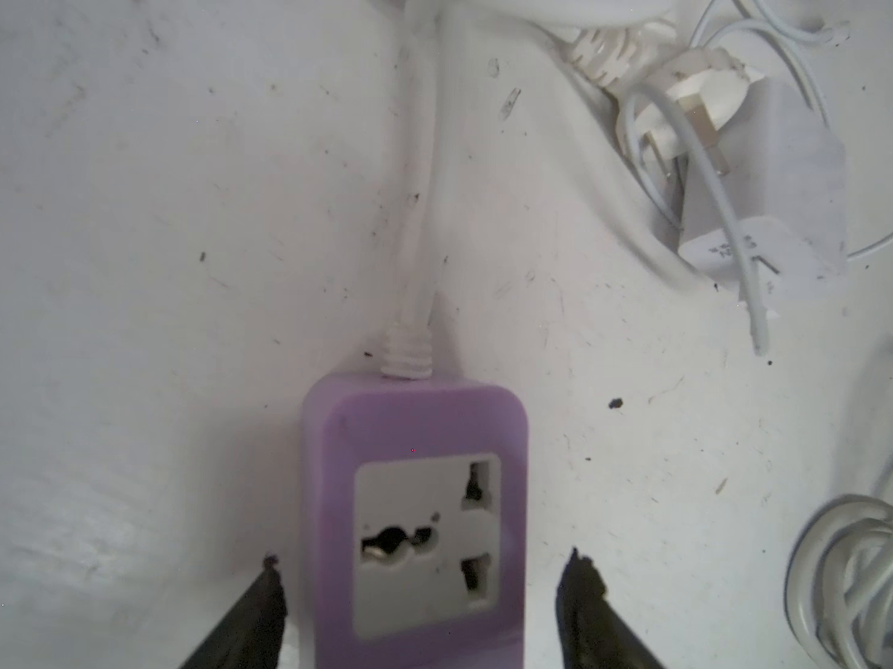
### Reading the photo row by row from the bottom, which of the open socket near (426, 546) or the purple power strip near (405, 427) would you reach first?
the open socket

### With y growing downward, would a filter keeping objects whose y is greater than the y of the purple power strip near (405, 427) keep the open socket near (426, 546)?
yes

